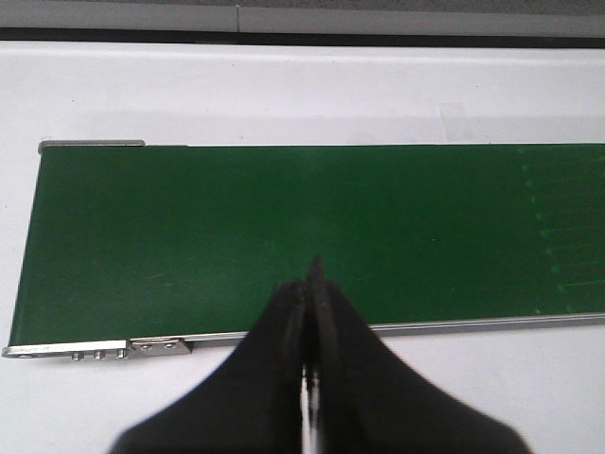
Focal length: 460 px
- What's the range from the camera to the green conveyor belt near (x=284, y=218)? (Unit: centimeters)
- 35.9 centimeters
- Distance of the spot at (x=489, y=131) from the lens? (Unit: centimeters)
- 49.3 centimeters
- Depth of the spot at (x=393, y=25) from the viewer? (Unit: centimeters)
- 50.6 centimeters
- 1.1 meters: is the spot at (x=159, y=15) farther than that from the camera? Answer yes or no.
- No
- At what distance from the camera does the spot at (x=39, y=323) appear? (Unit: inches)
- 12.2 inches
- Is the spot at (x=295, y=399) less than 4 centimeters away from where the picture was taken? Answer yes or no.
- No
